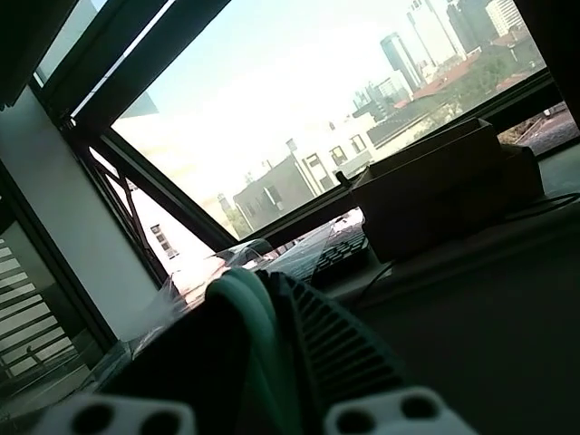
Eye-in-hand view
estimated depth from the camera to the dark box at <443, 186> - 41 cm
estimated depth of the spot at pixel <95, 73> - 79 cm
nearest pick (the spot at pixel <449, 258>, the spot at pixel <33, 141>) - the spot at pixel <449, 258>
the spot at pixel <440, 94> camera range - 74 cm
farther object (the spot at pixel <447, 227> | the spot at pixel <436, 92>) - the spot at pixel <436, 92>
